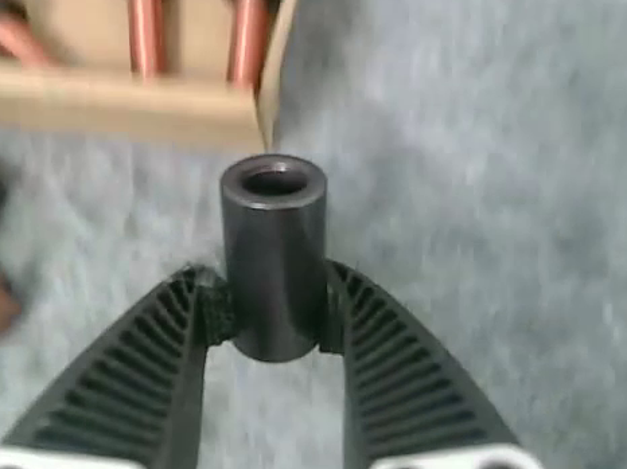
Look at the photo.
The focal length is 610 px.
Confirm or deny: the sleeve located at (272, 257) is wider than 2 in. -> no
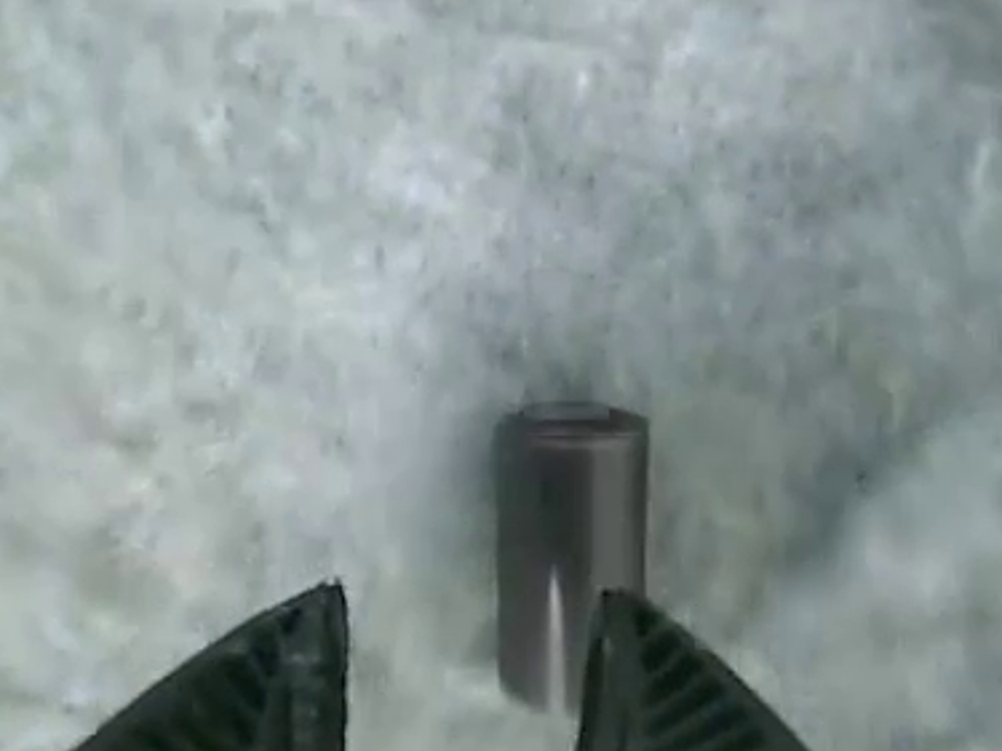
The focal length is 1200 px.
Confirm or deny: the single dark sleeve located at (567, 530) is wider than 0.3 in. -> yes
